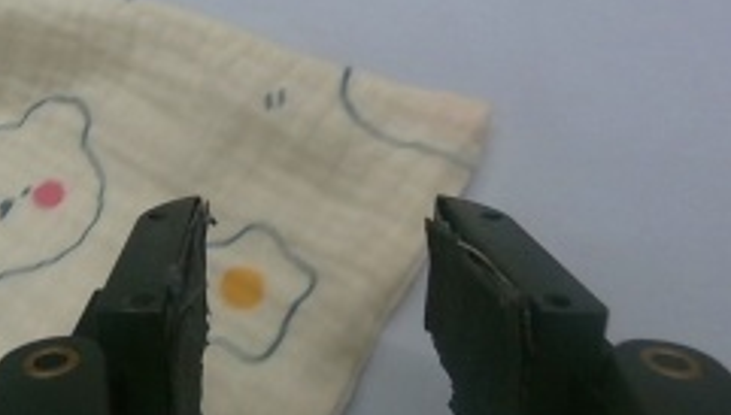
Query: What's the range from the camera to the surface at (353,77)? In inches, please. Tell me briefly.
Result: Measured from the camera, the surface at (353,77) is 7 in away.
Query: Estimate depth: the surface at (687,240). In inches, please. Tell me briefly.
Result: The surface at (687,240) lies at roughly 6 in from the camera.
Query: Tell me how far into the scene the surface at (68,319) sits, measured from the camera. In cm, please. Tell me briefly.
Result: The surface at (68,319) appears at a camera distance of 14 cm.
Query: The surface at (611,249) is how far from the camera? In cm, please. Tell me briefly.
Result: The surface at (611,249) has a depth from the camera of 15 cm.
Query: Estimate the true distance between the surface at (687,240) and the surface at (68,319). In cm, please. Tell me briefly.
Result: The real-world distance between the surface at (687,240) and the surface at (68,319) is approximately 14 cm.
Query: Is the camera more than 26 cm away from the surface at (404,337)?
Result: No.
